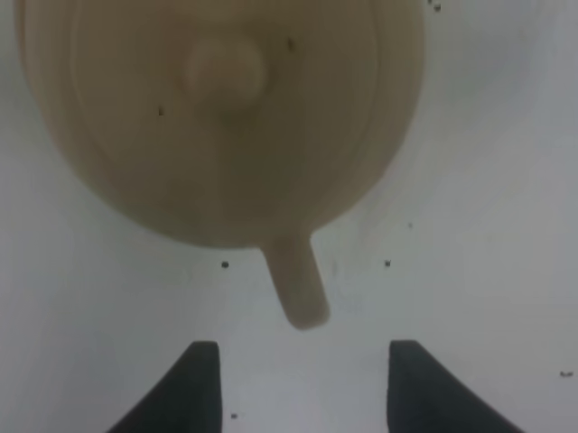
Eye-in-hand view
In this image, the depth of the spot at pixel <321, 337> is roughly 19.8 centimetres.
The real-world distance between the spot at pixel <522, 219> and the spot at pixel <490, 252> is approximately 1.5 centimetres.
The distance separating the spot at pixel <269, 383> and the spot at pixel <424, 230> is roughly 8.1 centimetres.
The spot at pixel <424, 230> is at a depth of 18.3 centimetres.
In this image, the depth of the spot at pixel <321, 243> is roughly 18.3 centimetres.
